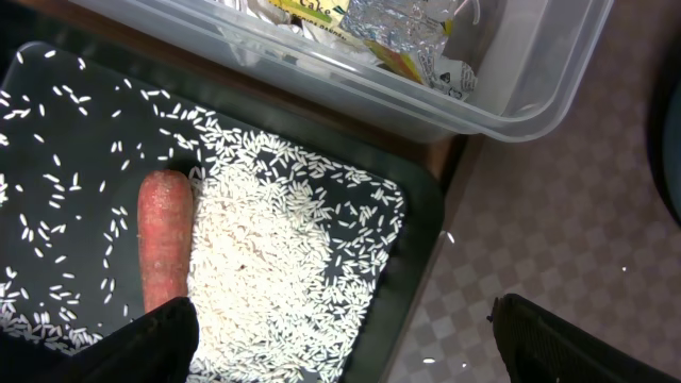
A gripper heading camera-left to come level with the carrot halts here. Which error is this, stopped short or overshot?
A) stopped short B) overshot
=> A
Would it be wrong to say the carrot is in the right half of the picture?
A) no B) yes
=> B
